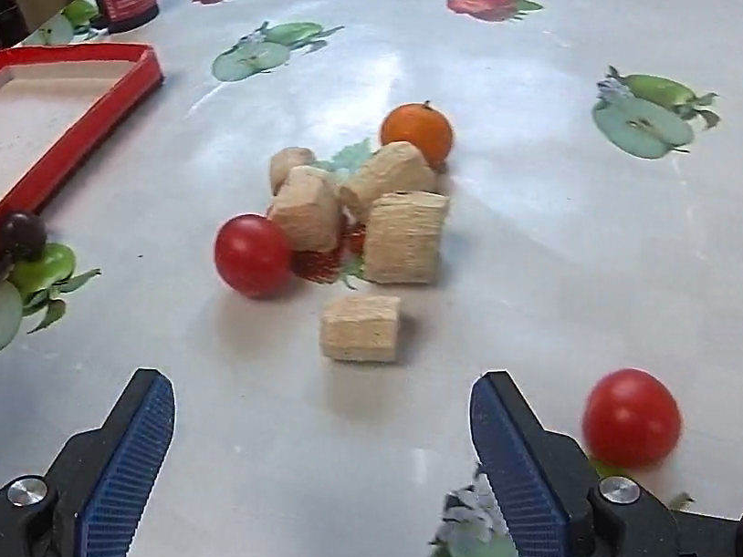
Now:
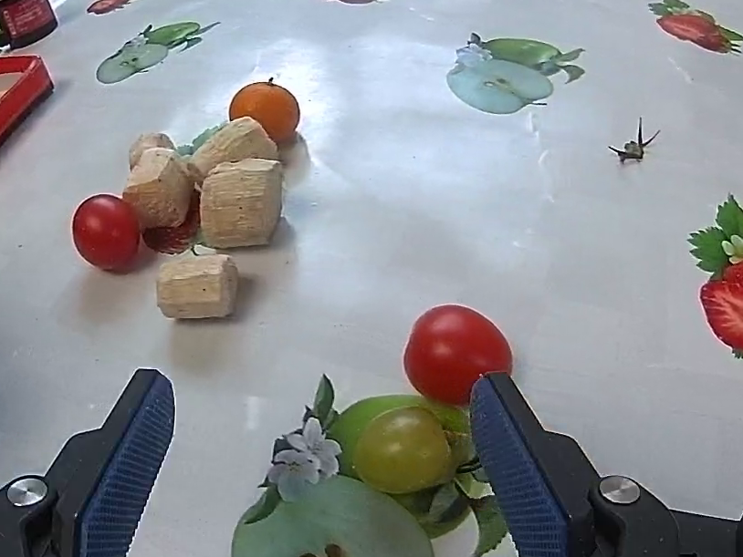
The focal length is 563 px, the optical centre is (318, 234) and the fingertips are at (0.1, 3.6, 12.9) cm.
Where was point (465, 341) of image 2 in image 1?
[644, 407]
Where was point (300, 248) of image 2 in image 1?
[462, 289]
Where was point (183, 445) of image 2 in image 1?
[346, 497]
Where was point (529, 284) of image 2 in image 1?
[684, 345]
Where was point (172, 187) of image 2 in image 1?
[326, 211]
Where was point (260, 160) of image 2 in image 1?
[431, 195]
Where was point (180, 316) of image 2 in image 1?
[341, 358]
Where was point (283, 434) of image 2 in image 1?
[454, 490]
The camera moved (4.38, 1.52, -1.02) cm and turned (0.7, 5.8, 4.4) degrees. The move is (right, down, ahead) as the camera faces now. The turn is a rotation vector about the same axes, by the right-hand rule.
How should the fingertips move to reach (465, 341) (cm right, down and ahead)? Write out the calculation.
In image 1: (644, 407)
Lens distortion: too large to triangulate
Depth: about 16.1 cm
Right of the camera: about 4.3 cm
Down from the camera: about 3.2 cm
Offset = (right, down, depth) - fingertips = (4.3, 3.2, 16.1) - (0.1, 3.6, 12.9) = (4.2, -0.4, 3.2) cm
If I closed now, would that point be between the fingertips? no
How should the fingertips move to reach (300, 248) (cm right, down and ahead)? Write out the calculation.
In image 1: (462, 289)
Lens distortion: small
Corrected for the turn = (462, 289) rotated by (-0.7, -5.8, -4.4) degrees = (407, 286)
Parallax in x = 407 - 300 = 107 px
Pixels from centre = 407 - 318 = 89 px
Depth = (focal length * move right - pixels from centre * move ahead) / parallax = (563 * 4.38 - 89 * (-1.02)) / 107 = (2465.94 - (-90.78)) / 107 = 2556.72 / 107 = 23.9 cm
Right of the camera = (x - centre x) * depth / focal length = (300 - 318) * 23.9 / 563 = -0.8 cm
Down from the camera = (y - centre y) * depth / focal length = (248 - 234) * 23.9 / 563 = 0.6 cm
Offset = (right, down, depth) - fingertips = (-0.8, 0.6, 23.9) - (0.1, 3.6, 12.9) = (-0.9, -3.0, 11.0) cm
If I closed now, would that point be between the fingertips? no
